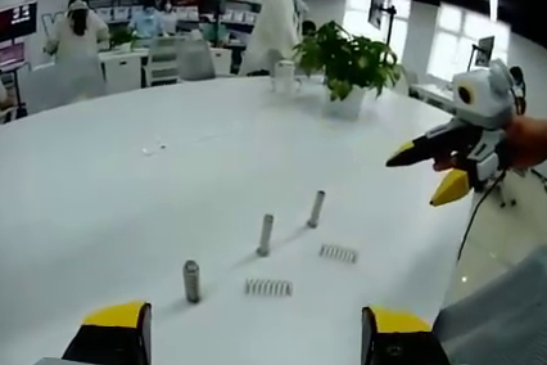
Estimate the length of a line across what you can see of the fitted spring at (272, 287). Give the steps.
Real span ≈ 5.3 cm
Opposite edges: (245, 287), (292, 287)
Apparent span = 292 - 245 = 47 px
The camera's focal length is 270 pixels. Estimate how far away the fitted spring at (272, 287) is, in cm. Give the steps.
Depth = focal length × real span / apparent span = 270 × 5.3 / 47 = 30.4 cm
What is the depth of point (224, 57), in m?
3.243
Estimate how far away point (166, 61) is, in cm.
261.1
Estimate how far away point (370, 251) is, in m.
0.362
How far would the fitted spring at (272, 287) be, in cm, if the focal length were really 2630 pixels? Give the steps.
Depth = focal length × real span / apparent span = 2630 × 5.3 / 47 = 296.6 cm
